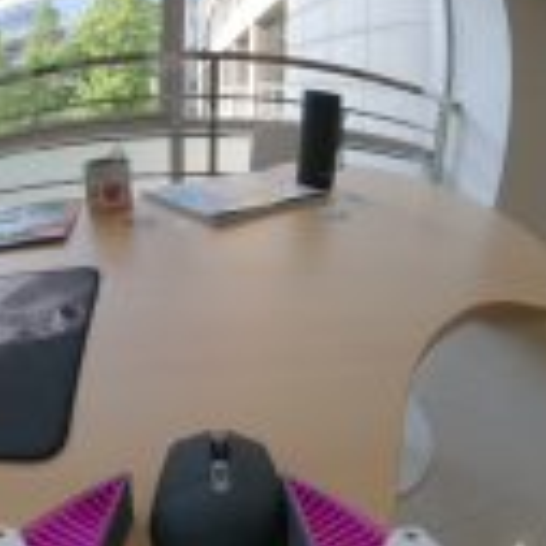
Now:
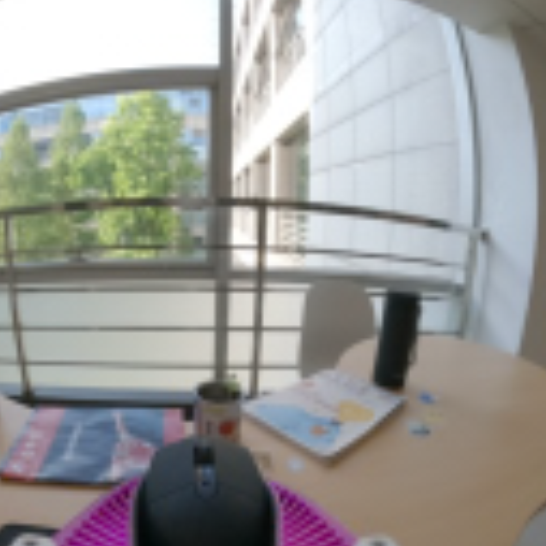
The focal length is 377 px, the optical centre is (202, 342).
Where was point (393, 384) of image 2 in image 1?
[318, 183]
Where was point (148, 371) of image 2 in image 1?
hidden
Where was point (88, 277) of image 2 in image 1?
[44, 139]
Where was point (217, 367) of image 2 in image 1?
hidden
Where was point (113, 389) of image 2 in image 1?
hidden
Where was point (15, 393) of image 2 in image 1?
out of view
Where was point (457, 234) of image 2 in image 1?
[428, 100]
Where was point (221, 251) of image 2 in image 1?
[174, 101]
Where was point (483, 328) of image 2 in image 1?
[454, 196]
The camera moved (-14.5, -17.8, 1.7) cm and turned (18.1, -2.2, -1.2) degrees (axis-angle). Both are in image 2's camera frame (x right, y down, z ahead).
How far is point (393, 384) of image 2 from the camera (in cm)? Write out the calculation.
Match in image 1: (318, 183)
Lens distortion: too large to triangulate
Depth by eye ≈ 73.7 cm
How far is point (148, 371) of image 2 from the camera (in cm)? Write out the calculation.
Match in image 1: hidden, so can't triangulate
Depth by eye ≈ 204.4 cm
